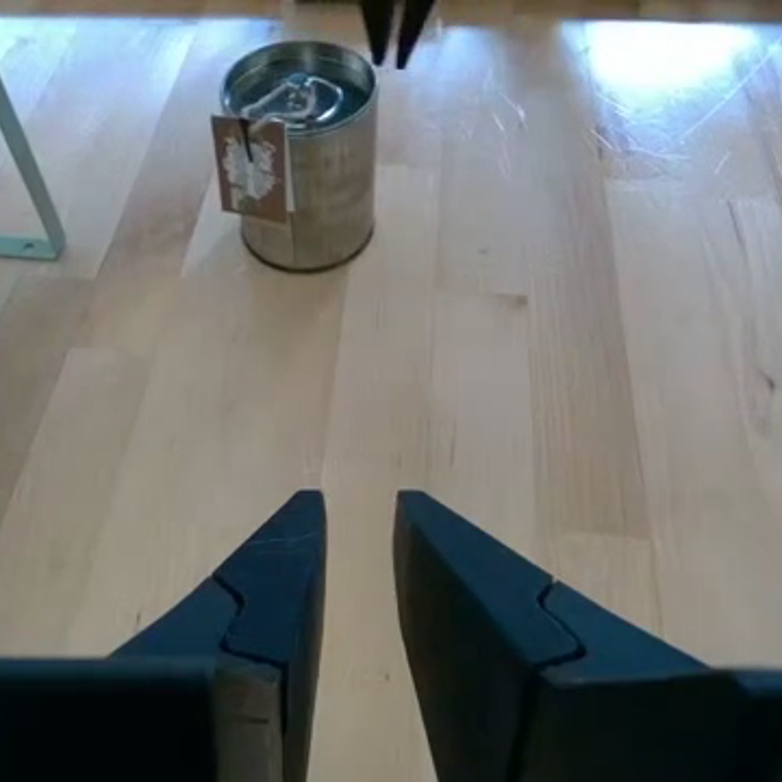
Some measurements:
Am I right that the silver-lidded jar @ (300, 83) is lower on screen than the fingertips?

no

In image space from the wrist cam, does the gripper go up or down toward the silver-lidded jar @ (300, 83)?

up

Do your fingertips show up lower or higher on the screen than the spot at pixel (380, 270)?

lower

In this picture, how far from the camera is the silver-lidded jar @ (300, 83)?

13.1 inches

